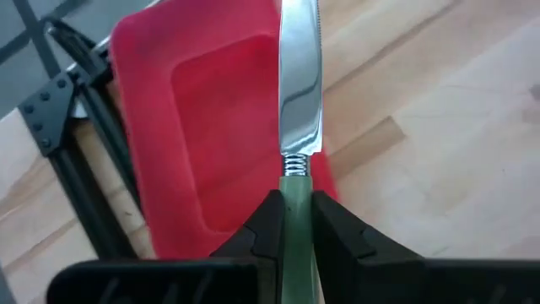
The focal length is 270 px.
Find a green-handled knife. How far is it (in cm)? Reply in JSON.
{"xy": [300, 60], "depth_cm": 11.2}
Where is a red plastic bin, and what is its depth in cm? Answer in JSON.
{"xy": [194, 46], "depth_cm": 25.8}
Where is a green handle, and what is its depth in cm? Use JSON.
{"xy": [299, 291], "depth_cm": 9.3}
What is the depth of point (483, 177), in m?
0.216
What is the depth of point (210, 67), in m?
0.261
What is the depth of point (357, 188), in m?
0.231
